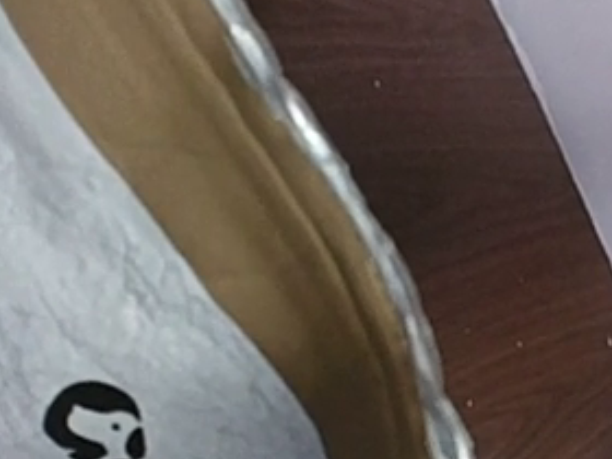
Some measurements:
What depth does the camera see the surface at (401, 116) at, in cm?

Estimated at 60.2 centimeters.

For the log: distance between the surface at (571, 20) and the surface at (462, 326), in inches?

It's about 17.1 inches.

